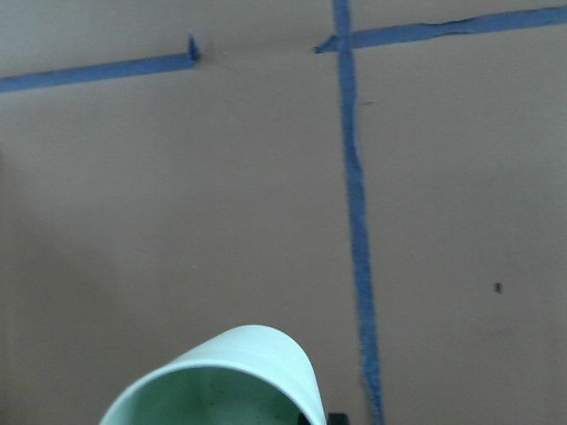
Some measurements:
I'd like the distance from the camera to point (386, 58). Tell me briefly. Relative to the camera, point (386, 58) sits at a depth of 24.8cm.
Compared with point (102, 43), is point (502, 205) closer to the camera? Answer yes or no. Yes
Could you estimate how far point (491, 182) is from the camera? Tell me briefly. Point (491, 182) sits 23.8cm from the camera.
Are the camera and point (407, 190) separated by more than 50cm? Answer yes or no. No
